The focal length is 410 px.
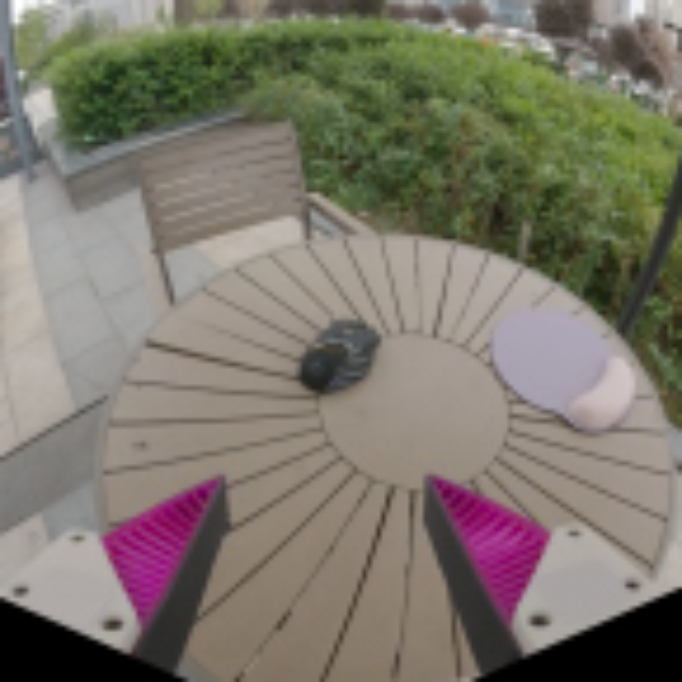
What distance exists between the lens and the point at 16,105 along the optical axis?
261.1 centimetres

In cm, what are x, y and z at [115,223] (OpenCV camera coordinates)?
(-150.8, -77.9, 237.8)

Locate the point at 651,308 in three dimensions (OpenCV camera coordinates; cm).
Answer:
(128.8, -12.3, 133.5)

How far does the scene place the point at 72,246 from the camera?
7.173ft

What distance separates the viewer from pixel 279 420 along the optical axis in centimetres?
49.4

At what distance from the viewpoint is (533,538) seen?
0.10 m

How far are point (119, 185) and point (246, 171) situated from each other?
2.16 metres

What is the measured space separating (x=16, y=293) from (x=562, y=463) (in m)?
2.63

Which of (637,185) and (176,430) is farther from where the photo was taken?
(637,185)

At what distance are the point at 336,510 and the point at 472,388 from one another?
248mm

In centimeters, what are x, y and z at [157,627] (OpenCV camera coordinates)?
(-4.0, 6.5, 6.8)

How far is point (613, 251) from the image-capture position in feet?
4.59

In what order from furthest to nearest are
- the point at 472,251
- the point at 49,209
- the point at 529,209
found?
the point at 49,209, the point at 529,209, the point at 472,251

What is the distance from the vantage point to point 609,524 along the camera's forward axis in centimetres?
38.1

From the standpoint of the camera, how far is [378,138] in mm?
2353

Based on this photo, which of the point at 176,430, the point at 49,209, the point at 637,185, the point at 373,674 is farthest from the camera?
the point at 49,209

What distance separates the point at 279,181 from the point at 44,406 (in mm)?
1301

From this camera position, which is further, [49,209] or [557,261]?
[49,209]

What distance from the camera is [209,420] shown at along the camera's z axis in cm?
48.7

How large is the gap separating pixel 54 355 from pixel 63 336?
0.12m

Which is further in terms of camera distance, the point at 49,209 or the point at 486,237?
the point at 49,209

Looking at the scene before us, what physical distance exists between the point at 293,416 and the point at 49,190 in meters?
3.85

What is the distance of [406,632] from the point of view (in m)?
0.31
